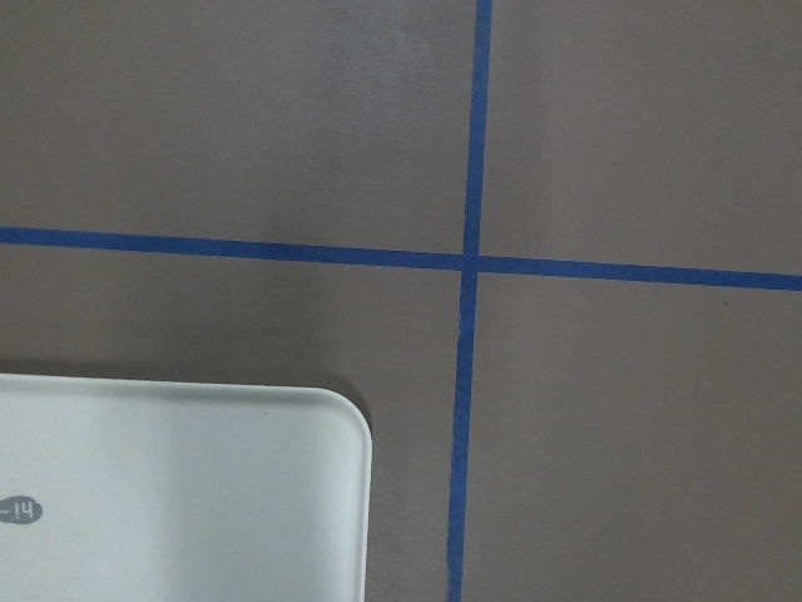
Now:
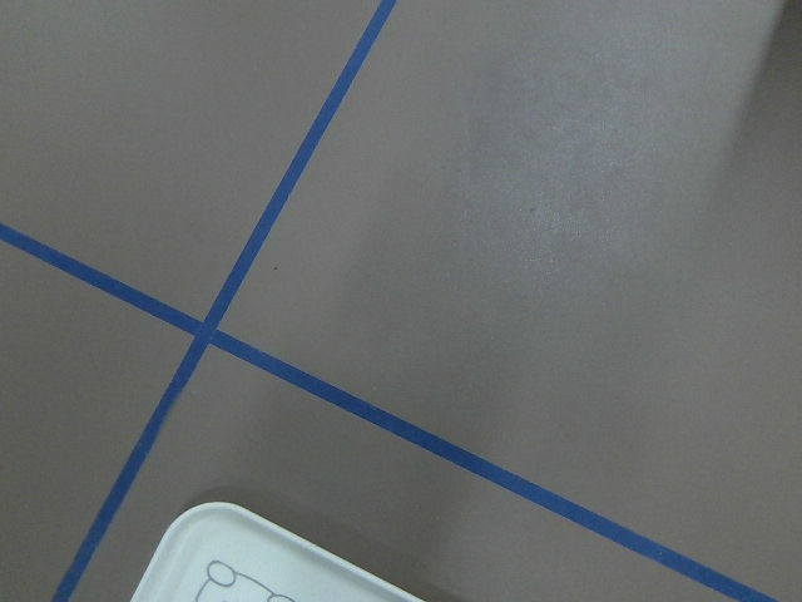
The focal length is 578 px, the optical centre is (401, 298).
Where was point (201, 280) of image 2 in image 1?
out of view
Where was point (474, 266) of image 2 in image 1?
[48, 52]
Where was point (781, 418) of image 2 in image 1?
[389, 89]
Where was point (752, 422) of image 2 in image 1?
[364, 102]
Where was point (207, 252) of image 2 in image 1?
out of view
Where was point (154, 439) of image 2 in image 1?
out of view
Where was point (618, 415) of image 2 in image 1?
[238, 144]
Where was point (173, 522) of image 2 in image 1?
out of view
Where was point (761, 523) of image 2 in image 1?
[399, 191]
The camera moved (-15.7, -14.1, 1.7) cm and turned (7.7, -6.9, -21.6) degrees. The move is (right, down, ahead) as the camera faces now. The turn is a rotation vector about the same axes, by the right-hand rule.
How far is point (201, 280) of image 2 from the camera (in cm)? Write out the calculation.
Match in image 1: out of view, so can't triangulate
Estimated depth ≈ 37.9 cm
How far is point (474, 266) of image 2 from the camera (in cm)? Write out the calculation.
Match in image 1: (48, 52)
Lens distortion: small
Corrected for the turn = (48, 52) rotated by (-7.7, 6.9, 21.6) degrees = (239, 61)
Parallax in x = 239 − 474 = -235 px
Pixels from centre = 239 − 401 = -162 px
Depth = (focal length × move right − pixels from centre × move ahead) / parallax = (578 × (-15.7) − (-162) × 1.7) / (-235) = (-9074.6 − (-275.4)) / (-235) = -8799.2 / (-235) = 37.4 cm
